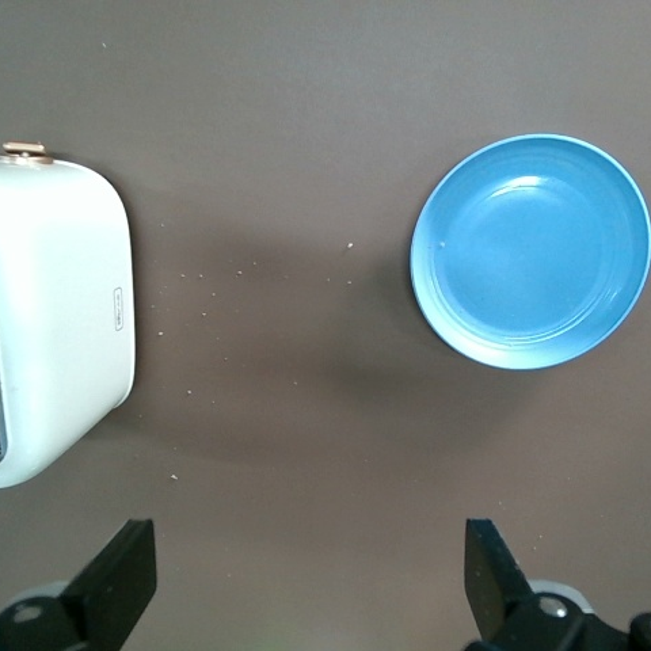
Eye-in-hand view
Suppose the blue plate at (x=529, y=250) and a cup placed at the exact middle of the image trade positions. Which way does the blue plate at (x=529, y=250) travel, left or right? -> Left
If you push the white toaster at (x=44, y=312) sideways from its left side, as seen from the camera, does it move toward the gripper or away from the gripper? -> Toward the gripper
